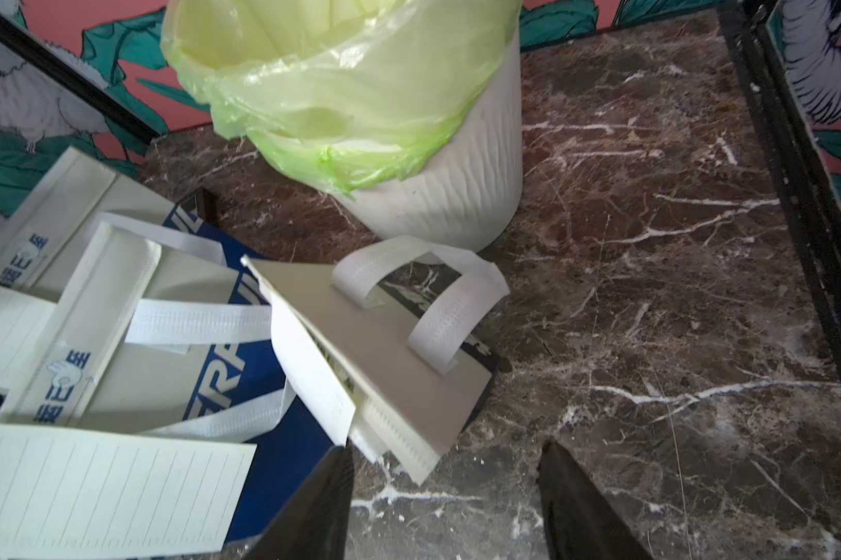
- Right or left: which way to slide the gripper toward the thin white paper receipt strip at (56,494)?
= left
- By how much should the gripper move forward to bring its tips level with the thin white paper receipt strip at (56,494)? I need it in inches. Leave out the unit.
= 2.3
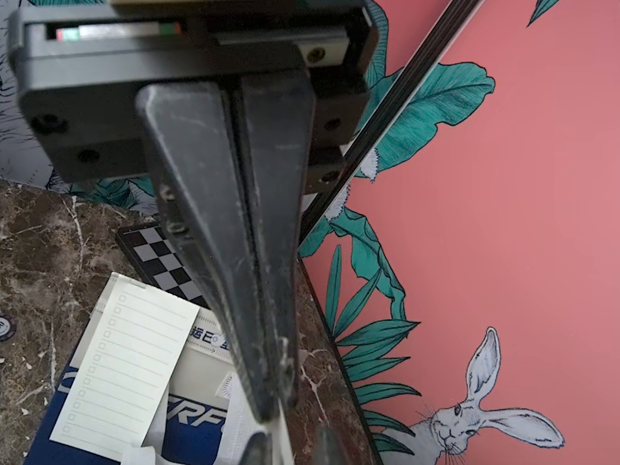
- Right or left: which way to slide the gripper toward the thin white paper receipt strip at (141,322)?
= left
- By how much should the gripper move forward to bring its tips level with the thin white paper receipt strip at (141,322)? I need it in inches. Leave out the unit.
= 7.8
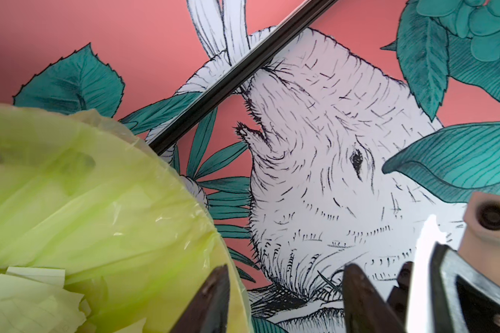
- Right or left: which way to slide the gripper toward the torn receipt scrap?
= left
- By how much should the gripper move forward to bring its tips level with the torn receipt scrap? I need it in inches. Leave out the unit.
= 2.7
